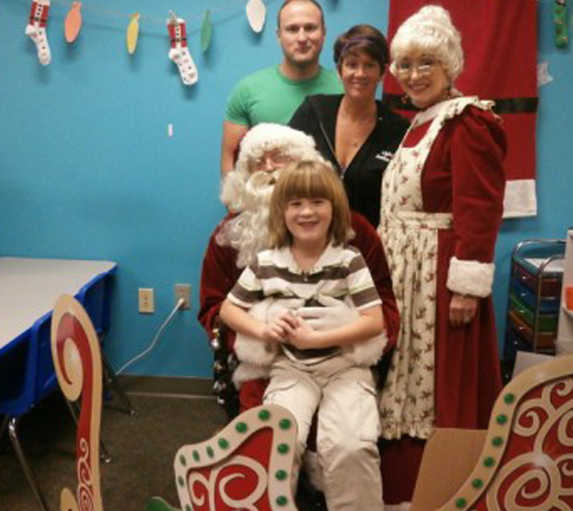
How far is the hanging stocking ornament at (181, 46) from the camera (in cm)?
241.6
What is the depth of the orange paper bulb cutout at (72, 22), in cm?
242.6
